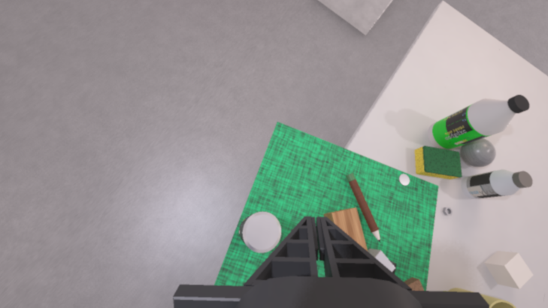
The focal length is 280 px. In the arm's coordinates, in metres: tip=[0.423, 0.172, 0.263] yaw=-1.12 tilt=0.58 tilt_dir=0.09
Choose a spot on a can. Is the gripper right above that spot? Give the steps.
Can: pixel (260, 231)
Going straight down, the gripper lands at: (261, 224)
Gap right in the picture ≈ -0.002 m
Gap up in the picture ≈ -0.010 m
Picture right, in the arm's axes = (cos(yaw), sin(yaw)) = (cos(-1.12), sin(-1.12)) = (0.436, -0.900)
Picture up, in the arm's axes = (-sin(yaw), cos(yaw)) = (0.900, 0.436)
Move = gap right × picture right + gap up × picture up = -0.002 × (0.436, -0.900) + (-0.010) × (0.900, 0.436) = (-0.010, -0.003) m
New position = tip + move = (0.423, 0.172) + (-0.010, -0.003) = (0.413, 0.169) m
Length of the move = √((-0.010)² + (-0.003)²) = 0.010 m
Lined up (within 0.02 m)? 0.010 < 0.02, so yes
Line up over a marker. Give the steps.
Marker: pixel (363, 205)
Going straight down, the gripper lands at: (261, 224)
Gap right in the picture ≈ 0.210 m
Gap up in the picture ≈ 0.039 m
Picture right, in the arm's axes = (cos(yaw), sin(yaw)) = (cos(-1.12), sin(-1.12)) = (0.436, -0.900)
Picture up, in the arm's axes = (-sin(yaw), cos(yaw)) = (0.900, 0.436)
Move = gap right × picture right + gap up × picture up = 0.210 × (0.436, -0.900) + 0.039 × (0.900, 0.436) = (0.127, -0.172) m
New position = tip + move = (0.423, 0.172) + (0.127, -0.172) = (0.550, 0.000) m
Length of the move = √(0.127² + (-0.172)²) = 0.214 m
Lined up before moving (within 0.02 m)? 0.214 ≥ 0.02, so no
